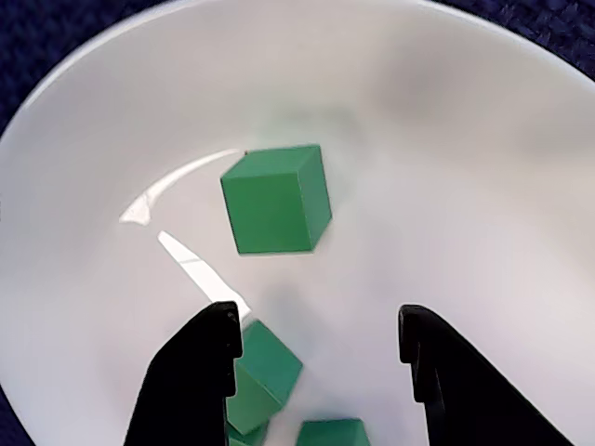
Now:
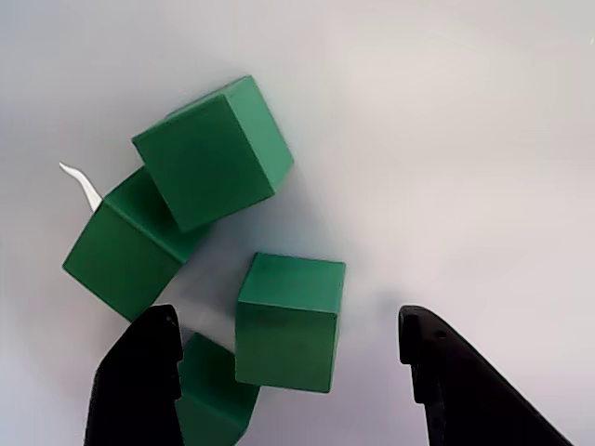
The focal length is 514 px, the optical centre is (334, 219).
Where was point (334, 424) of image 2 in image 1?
out of view
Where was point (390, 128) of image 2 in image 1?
[353, 314]
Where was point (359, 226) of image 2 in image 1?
[353, 368]
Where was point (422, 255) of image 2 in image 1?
[398, 378]
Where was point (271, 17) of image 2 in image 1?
[262, 262]
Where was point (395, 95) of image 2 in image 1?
[350, 294]
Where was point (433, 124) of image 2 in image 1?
[379, 307]
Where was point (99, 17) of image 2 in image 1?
[161, 269]
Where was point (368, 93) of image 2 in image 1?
[334, 296]
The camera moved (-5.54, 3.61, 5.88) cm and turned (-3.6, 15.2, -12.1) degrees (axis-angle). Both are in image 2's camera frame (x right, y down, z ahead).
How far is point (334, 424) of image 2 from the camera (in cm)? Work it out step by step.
In image 1: out of view, so can't triangulate
Depth ~ 14.4 cm
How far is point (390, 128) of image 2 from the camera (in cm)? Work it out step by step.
In image 1: (353, 314)
Lens distortion: small
With the camera's turn undone = (353, 314) rotated by (3.6, -15.2, 12.1) degrees = (198, 271)
Disparity in x = 198 - 390 = -192 px
Pixels from centre = 198 - 334 = -136 px
Depth = (focal length * move right - pixels from centre * move ahead) / disparity = (514 * (-5.54) - (-136) * 5.88) / (-192) = (-2847.56 - (-799.68)) / (-192) = -2047.88 / (-192) = 10.7 cm
